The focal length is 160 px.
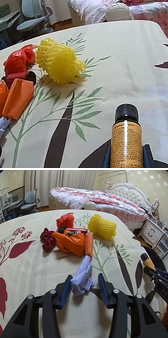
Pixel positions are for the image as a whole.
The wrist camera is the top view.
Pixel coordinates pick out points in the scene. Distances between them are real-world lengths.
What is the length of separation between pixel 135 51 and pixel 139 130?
0.172 metres

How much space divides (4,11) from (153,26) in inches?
114.86

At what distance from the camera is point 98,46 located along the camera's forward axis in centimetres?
29.1

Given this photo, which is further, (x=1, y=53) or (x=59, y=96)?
(x=1, y=53)

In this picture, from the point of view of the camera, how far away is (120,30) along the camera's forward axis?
0.339m

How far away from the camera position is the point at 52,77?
0.679ft

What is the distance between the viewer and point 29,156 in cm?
14.8

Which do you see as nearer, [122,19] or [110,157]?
[110,157]

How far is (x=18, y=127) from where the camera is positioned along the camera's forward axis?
18.3cm

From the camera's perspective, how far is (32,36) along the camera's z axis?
2.501m

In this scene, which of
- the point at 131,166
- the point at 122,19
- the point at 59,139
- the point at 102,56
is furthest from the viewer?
the point at 122,19

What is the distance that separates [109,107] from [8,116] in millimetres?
125

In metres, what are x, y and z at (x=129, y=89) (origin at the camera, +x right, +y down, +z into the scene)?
(0.053, 0.006, 0.186)

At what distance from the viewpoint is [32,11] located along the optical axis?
229.2cm

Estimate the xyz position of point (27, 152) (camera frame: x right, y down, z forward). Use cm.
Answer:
(-6.2, 6.6, 15.2)

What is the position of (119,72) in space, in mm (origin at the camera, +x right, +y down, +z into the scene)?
(47, -16, 216)

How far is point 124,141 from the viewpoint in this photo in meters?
0.102

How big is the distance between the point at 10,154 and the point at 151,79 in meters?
0.189

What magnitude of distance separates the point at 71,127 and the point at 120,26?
28.1cm

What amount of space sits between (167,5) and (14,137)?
731 mm

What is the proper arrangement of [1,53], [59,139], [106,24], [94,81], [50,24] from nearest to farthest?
[59,139], [94,81], [106,24], [1,53], [50,24]

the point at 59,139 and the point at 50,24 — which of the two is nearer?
the point at 59,139

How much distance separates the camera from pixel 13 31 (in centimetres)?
258.3
